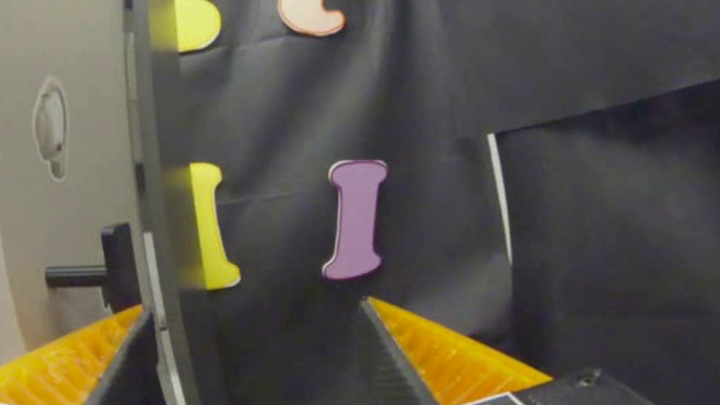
Report the depth value at the surface at (595,105).
Answer:
roughly 62.2 cm
I'd like the distance from the camera to the surface at (240,394).
Answer:
roughly 90.9 cm
Compared with the surface at (544,124), is the surface at (434,124) closer to the camera? (Y/N)
Answer:
N
